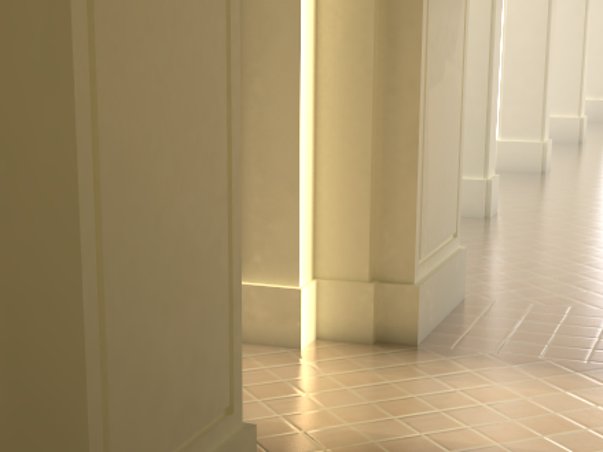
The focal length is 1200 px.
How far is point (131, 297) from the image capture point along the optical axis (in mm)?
4401

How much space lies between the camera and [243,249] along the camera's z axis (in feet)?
27.4

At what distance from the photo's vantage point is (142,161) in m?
4.42

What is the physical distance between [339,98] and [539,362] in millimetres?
2217

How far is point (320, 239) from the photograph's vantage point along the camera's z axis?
8475mm

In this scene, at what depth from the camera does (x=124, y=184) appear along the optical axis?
4.30m

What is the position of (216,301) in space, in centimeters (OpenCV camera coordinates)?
(-37, 33, 515)

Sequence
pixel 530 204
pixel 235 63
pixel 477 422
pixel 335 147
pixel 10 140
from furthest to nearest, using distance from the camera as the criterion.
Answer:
pixel 530 204 > pixel 335 147 > pixel 477 422 > pixel 235 63 > pixel 10 140

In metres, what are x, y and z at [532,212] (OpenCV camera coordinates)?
(2.61, -0.14, 13.83)

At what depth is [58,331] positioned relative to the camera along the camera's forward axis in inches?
162

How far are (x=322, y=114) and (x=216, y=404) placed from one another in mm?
3493

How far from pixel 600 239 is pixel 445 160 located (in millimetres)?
3808

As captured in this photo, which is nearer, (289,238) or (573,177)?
(289,238)

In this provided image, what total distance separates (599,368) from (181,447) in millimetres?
3807

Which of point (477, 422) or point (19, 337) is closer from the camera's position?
point (19, 337)

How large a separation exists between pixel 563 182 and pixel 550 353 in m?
8.23

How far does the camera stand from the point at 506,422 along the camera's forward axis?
6858 millimetres

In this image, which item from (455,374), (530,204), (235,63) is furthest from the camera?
(530,204)

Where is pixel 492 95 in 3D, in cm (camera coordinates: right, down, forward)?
(206, -140, 1329)

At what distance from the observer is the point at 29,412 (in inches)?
167

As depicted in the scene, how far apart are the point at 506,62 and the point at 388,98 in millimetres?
9075

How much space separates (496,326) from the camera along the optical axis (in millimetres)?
8932
